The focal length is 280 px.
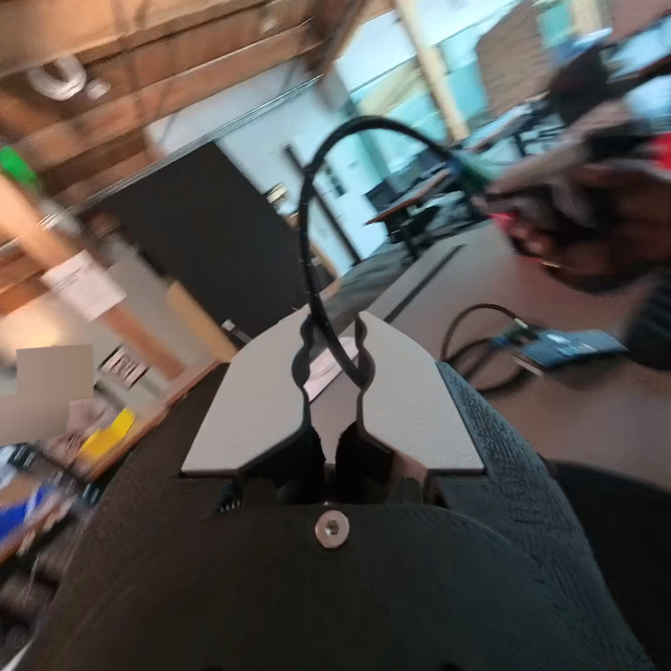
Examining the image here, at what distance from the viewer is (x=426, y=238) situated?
3.174 metres

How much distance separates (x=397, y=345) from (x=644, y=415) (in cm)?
29.2

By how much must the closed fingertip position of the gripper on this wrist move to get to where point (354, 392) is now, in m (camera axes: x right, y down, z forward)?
(0.037, 0.123, 0.410)

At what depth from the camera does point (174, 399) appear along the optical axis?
1623 mm

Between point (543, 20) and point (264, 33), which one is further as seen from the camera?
point (264, 33)

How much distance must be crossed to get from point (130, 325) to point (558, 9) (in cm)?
686.0

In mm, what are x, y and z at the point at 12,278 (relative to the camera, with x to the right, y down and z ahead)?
(-5185, -923, 4517)

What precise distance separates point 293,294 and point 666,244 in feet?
1.854

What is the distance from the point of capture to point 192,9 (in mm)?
2553

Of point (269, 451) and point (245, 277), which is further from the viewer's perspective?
point (245, 277)

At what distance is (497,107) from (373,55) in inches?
204.73

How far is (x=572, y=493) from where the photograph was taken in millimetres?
216

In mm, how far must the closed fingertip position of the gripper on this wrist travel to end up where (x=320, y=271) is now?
558

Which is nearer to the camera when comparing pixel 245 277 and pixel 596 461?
pixel 596 461

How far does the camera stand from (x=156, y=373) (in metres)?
3.114

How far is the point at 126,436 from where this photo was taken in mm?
1633

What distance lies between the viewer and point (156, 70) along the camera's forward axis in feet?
10.859

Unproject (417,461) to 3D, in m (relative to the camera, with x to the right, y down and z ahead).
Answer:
(0.019, 0.029, 0.064)

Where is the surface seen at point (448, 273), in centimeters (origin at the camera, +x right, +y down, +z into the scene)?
(29.9, -16.3, 74.2)

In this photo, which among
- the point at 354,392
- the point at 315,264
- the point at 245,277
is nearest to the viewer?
the point at 354,392

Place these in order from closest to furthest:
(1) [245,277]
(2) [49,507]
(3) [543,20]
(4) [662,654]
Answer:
(4) [662,654]
(1) [245,277]
(3) [543,20]
(2) [49,507]

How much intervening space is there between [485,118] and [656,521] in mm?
5952

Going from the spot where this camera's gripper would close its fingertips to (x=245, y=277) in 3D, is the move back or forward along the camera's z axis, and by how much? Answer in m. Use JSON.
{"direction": "forward", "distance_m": 0.489}

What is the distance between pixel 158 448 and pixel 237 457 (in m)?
0.020

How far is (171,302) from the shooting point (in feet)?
1.929

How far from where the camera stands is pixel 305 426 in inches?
2.85

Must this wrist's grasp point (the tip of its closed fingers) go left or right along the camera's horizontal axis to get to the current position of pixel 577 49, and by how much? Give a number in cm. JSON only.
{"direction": "right", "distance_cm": 18.8}
